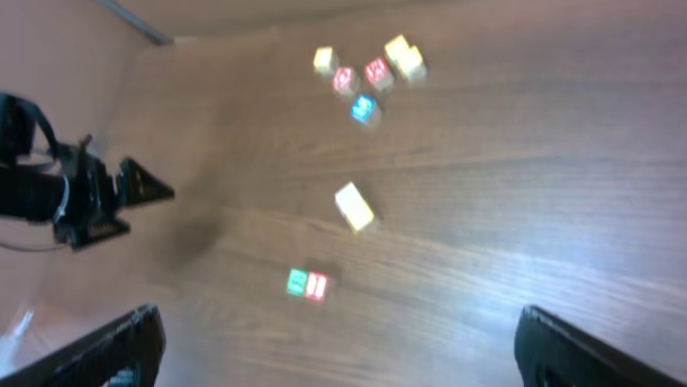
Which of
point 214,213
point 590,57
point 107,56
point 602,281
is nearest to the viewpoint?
point 602,281

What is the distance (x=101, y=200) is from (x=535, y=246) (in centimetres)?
50.0

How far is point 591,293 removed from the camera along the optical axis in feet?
1.193

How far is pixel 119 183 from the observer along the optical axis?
1.451 ft

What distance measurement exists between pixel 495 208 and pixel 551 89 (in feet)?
0.534

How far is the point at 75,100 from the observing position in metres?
0.877

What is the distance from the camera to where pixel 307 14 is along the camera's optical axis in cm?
68.1

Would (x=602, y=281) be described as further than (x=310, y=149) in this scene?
No

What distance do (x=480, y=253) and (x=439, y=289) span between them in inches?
2.52

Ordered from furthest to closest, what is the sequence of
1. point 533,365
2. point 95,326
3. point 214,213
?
point 95,326 → point 214,213 → point 533,365

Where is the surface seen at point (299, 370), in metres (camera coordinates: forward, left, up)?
(0.482, 0.058, -0.235)

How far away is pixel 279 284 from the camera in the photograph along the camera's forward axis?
1.767 ft

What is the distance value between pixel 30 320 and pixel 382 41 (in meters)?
0.983

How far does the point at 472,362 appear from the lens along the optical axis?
0.393m

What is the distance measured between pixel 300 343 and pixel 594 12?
0.563 metres

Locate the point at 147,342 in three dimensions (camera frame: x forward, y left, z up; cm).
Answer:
(8.7, 4.7, -3.6)

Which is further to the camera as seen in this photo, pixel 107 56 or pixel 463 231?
pixel 107 56

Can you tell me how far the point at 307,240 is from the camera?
539 millimetres

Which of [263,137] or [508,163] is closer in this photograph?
[508,163]

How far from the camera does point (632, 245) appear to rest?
360mm

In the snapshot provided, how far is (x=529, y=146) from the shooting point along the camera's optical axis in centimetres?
43.5

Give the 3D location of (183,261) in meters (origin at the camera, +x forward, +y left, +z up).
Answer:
(0.648, 0.286, -0.122)

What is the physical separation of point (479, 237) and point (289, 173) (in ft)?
1.018
